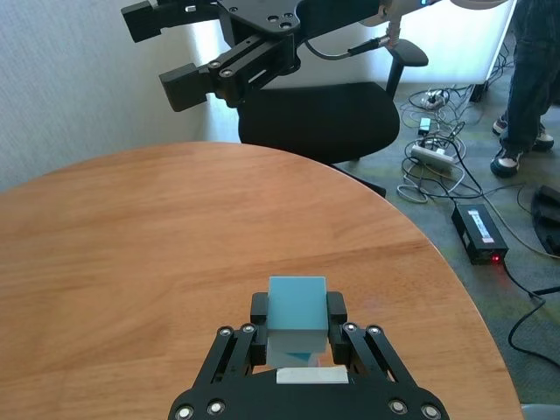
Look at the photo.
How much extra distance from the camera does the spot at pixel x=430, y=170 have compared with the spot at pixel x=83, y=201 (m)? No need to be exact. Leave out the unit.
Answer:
1.15
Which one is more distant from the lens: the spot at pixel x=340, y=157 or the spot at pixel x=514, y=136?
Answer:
spot at pixel x=514, y=136
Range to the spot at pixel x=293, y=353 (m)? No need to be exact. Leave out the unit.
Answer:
0.18
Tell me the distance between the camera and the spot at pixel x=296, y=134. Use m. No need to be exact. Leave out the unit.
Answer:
1.10
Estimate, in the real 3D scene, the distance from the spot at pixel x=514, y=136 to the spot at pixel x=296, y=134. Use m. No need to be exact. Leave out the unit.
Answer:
1.04
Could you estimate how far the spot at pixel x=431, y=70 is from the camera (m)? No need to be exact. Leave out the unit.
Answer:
1.31
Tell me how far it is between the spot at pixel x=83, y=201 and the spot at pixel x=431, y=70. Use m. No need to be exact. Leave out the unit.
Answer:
1.34
